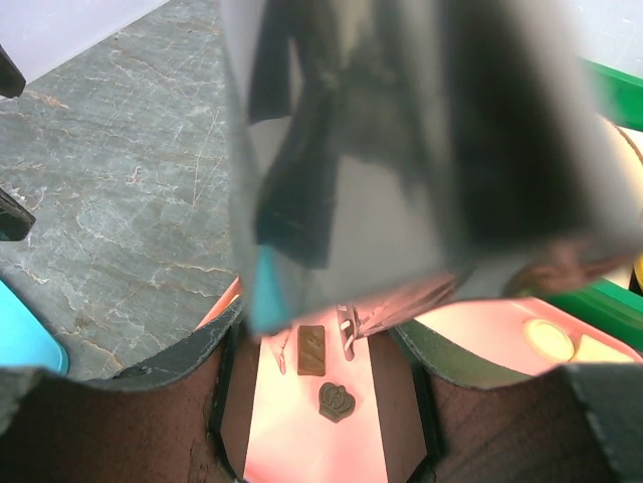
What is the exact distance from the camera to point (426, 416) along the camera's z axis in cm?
6.8

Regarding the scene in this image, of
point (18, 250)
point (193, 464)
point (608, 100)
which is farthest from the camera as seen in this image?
point (608, 100)

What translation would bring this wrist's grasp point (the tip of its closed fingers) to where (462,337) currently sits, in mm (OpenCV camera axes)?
(112, 53, 153)

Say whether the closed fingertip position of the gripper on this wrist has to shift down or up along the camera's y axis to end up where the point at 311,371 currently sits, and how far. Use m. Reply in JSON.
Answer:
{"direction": "down", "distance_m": 0.072}

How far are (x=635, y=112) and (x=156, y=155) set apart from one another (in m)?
0.472

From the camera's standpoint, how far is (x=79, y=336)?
0.299 meters

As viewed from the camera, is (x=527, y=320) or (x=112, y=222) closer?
(x=527, y=320)

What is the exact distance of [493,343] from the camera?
11.78 inches

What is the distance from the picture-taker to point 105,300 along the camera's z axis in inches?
12.37

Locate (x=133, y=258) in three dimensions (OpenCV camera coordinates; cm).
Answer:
(-15.9, 1.3, 33.4)

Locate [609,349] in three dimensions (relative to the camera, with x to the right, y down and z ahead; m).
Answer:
(0.212, 0.078, 0.284)

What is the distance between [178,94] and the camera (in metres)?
0.437

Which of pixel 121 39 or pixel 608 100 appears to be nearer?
pixel 608 100

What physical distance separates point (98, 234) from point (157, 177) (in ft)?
0.247

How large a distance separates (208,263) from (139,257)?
6.0cm

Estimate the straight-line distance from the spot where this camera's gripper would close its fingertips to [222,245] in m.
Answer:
0.210

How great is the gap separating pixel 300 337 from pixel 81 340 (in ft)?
0.553

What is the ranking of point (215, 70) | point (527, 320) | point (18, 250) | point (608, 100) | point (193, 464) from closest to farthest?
point (193, 464)
point (527, 320)
point (18, 250)
point (608, 100)
point (215, 70)

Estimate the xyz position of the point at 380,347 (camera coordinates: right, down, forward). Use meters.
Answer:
(0.018, 0.031, 0.115)

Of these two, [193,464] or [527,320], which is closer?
[193,464]

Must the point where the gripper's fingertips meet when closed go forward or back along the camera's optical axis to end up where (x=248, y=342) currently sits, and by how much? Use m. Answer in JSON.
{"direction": "back", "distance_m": 0.034}

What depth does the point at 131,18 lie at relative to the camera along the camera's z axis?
0.508 m

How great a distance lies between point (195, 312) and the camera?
1.019 feet

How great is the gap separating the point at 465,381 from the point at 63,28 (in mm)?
632

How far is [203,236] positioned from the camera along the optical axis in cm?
34.5

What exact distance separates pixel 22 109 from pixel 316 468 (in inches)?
18.31

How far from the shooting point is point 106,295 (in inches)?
12.46
